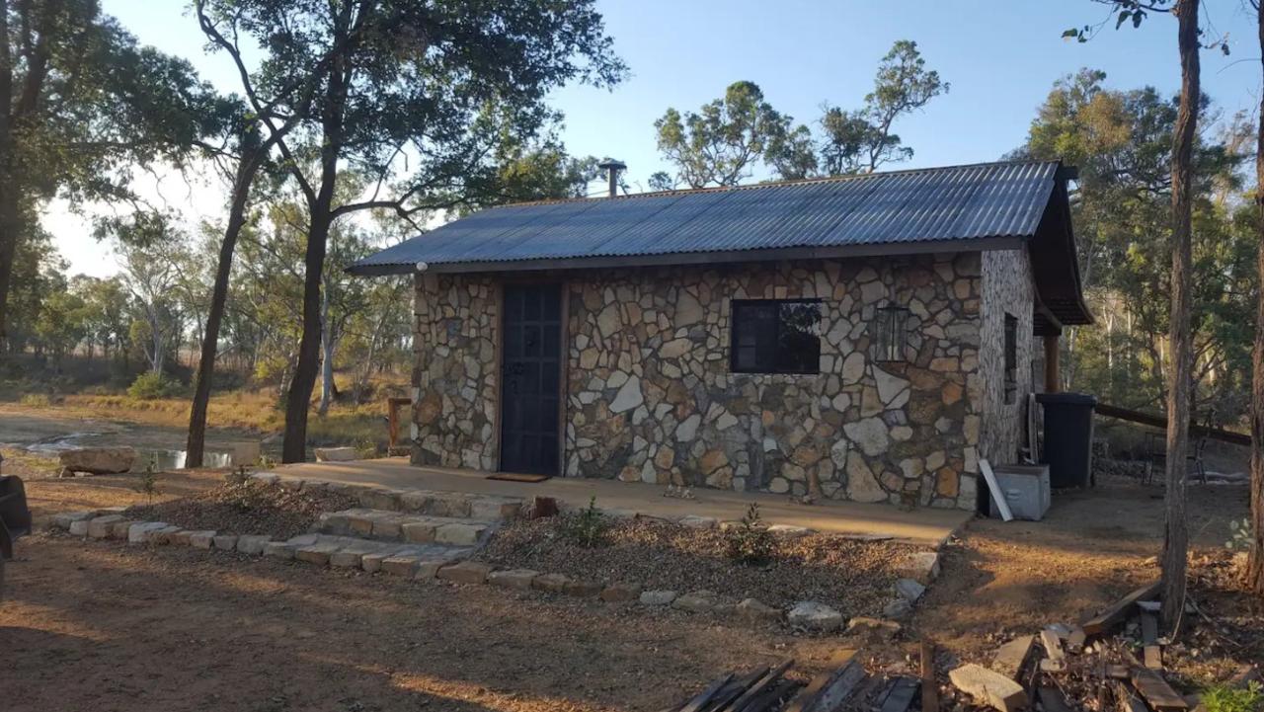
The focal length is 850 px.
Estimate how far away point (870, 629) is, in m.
5.324
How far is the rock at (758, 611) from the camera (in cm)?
568.8
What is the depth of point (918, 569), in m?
6.129
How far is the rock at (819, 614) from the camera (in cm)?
548.4
